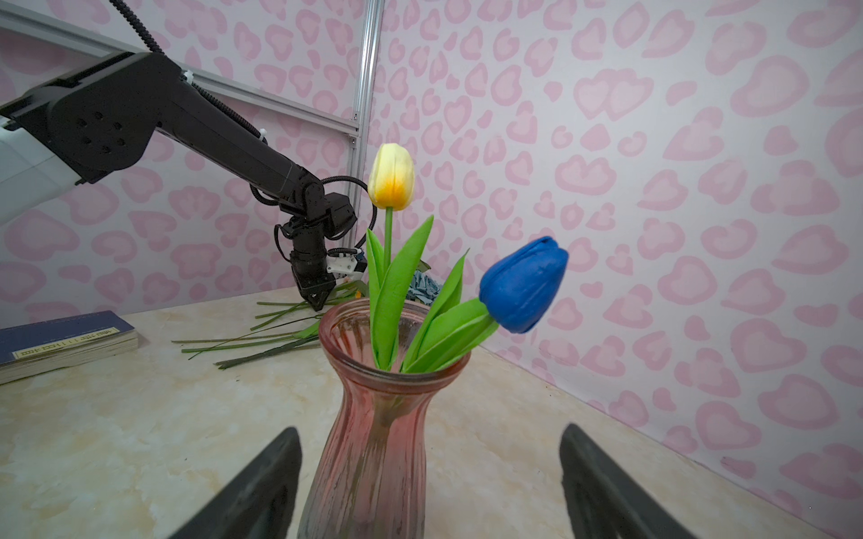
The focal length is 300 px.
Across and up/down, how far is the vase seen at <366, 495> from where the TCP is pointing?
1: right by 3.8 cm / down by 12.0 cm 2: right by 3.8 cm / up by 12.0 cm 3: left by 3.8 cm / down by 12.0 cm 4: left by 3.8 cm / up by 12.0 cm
3

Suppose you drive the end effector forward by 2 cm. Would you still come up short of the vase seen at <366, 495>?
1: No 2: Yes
2

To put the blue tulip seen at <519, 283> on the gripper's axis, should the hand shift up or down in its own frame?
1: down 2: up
2

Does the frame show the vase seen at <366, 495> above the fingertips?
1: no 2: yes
1

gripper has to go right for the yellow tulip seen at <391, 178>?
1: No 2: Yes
1

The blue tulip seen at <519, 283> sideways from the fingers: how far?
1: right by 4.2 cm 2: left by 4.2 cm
1

